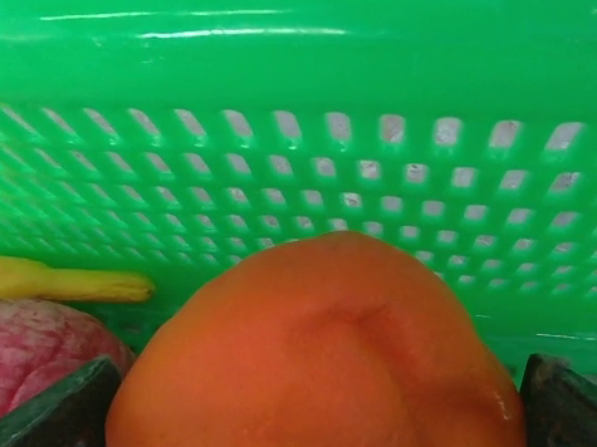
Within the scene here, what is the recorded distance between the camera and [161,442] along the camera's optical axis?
0.239 feet

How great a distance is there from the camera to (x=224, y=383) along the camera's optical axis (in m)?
0.073

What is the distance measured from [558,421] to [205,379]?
0.200ft

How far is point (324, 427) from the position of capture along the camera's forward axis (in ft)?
0.233

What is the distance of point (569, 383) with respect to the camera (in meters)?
0.081

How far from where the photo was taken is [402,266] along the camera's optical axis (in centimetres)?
8.6

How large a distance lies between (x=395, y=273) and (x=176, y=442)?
0.141 ft

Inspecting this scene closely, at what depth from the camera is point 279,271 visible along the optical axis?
8.3cm

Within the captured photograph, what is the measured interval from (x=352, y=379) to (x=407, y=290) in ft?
0.059

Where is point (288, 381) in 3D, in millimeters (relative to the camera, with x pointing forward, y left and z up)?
(73, 1, -23)

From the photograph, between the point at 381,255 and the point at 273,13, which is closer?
the point at 273,13

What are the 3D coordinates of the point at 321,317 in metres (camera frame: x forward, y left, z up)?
(0.078, -0.004, -0.015)

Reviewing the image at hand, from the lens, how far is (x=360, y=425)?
0.071 metres

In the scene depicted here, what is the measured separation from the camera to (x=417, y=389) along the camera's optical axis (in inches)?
3.04

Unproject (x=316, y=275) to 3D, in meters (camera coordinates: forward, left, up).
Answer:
(0.082, -0.003, -0.009)

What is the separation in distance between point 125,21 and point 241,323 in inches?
1.89

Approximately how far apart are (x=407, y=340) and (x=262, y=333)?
2.3 centimetres

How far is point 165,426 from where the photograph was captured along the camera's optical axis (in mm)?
73

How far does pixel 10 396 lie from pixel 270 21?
0.080 m
